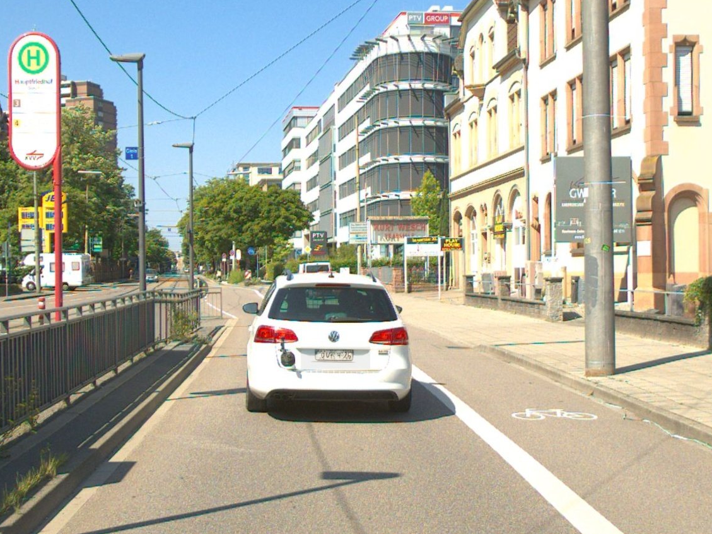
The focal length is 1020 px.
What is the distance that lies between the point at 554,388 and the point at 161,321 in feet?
24.5

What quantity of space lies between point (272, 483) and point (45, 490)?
1536 millimetres

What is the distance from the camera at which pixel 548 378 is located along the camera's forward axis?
555 inches

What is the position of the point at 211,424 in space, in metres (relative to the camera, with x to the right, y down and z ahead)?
(-1.38, 1.44, 9.71)

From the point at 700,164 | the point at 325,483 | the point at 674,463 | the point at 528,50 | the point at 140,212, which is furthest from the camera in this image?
the point at 528,50

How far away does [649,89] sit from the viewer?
27572 mm

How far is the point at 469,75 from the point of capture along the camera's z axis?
164 feet

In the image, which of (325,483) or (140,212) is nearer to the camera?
(325,483)

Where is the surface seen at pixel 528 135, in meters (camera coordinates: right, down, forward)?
(6.64, -4.82, 39.38)

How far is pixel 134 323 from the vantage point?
1421 cm

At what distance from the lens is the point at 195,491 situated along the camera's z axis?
6.84 meters

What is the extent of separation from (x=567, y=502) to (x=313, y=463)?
2.09 metres

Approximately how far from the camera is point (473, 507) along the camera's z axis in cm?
632

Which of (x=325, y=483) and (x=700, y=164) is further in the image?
(x=700, y=164)

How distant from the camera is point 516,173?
41.5 metres

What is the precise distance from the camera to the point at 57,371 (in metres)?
9.61

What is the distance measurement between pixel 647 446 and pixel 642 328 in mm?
11436

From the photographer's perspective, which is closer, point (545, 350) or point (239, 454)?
point (239, 454)

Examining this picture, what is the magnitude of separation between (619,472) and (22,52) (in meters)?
7.29

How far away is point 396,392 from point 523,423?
1381mm

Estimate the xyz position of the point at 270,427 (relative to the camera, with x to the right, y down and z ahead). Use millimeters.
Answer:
(-795, 1428, 9509)

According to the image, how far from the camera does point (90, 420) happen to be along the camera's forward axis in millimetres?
9060

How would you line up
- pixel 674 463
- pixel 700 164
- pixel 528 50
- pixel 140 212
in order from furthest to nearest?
pixel 528 50 → pixel 700 164 → pixel 140 212 → pixel 674 463
